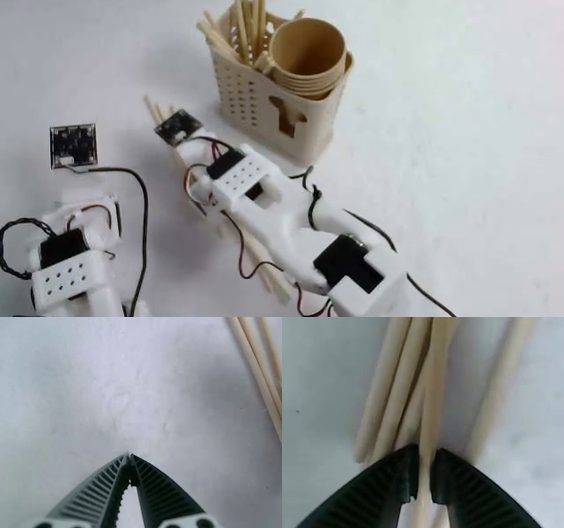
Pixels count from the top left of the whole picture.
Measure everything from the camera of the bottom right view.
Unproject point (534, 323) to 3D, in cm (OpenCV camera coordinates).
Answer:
(3.3, -3.0, 10.5)

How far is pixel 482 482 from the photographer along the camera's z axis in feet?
0.361

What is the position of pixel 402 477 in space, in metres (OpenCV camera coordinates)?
(-0.006, 0.018, 0.116)

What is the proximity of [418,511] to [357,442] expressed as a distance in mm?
36

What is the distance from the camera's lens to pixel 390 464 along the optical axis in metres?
0.119

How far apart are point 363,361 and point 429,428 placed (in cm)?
3.3

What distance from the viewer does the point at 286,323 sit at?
0.118 m

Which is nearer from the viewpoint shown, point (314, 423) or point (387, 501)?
point (387, 501)

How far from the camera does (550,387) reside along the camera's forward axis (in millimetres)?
110

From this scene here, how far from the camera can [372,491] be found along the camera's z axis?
0.107 metres

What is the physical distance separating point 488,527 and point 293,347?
8.4 centimetres

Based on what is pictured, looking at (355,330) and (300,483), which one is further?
(300,483)

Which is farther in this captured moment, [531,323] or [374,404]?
[374,404]

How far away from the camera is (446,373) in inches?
4.70

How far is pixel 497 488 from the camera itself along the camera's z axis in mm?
108

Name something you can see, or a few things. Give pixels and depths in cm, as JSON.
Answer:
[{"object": "single chopstick", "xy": [439, 359], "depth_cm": 11.9}]

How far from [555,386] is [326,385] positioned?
76 millimetres

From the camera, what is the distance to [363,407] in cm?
12.9
